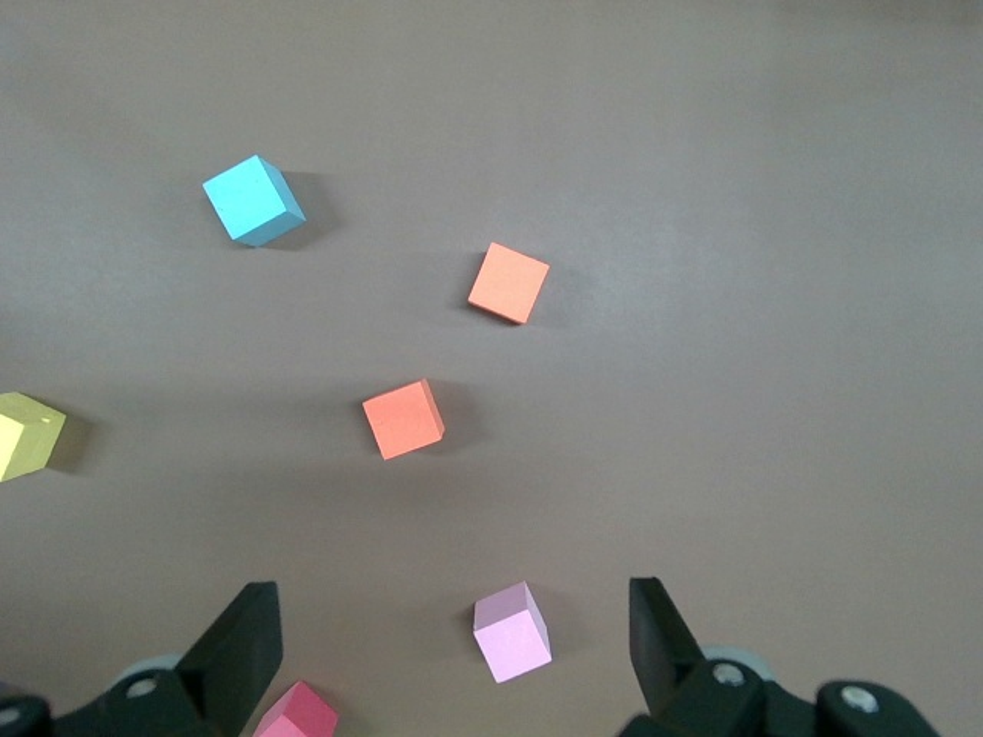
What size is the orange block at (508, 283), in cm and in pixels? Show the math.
True span ≈ 6.2 cm
Endpoints: (496, 314), (521, 253)
Span in the image = sqrt((521 - 496)^2 + (314 - 253)^2) = 66 px
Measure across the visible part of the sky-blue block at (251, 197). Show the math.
True span ≈ 7.3 cm
Endpoints: (234, 166), (273, 237)
Span in the image = sqrt((273 - 234)^2 + (237 - 166)^2) = 81 px
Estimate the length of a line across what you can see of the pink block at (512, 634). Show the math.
True span ≈ 8.0 cm
Endpoints: (495, 595), (528, 671)
Span in the image = sqrt((528 - 495)^2 + (671 - 595)^2) = 83 px
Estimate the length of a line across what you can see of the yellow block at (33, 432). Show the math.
True span ≈ 7.3 cm
Endpoints: (33, 399), (33, 470)
Span in the image = 470 - 399 = 71 px
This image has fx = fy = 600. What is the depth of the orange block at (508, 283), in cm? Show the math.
Depth = focal length * true span / span in the image = 600 * 6.2 / 66 = 56.4 cm
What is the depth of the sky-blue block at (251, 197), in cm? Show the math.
Depth = focal length * true span / span in the image = 600 * 7.3 / 81 = 54.1 cm
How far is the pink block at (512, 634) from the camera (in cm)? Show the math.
Depth = focal length * true span / span in the image = 600 * 8.0 / 83 = 57.8 cm
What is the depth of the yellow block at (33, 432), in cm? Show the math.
Depth = focal length * true span / span in the image = 600 * 7.3 / 71 = 61.7 cm
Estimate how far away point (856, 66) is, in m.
0.605
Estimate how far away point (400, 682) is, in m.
0.650
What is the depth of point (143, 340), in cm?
62.0
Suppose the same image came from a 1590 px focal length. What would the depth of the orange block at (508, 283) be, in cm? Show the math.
Depth = focal length * true span / span in the image = 1590 * 6.2 / 66 = 149.4 cm
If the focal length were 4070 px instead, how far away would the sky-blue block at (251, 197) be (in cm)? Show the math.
Depth = focal length * true span / span in the image = 4070 * 7.3 / 81 = 366.8 cm
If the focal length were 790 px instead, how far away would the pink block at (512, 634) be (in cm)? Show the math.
Depth = focal length * true span / span in the image = 790 * 8.0 / 83 = 76.1 cm
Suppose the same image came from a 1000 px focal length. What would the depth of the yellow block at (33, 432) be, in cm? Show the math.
Depth = focal length * true span / span in the image = 1000 * 7.3 / 71 = 102.8 cm
